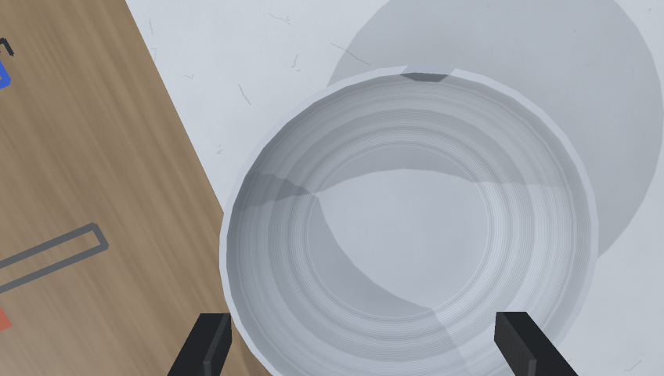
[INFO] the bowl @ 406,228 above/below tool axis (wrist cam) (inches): 0.1 up
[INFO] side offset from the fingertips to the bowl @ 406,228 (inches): 1.1 right
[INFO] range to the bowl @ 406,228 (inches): 9.4
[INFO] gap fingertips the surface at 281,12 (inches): 5.6
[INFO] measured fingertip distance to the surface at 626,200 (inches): 6.7
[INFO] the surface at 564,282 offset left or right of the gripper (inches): 3.8 right
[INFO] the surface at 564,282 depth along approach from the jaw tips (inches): 2.7
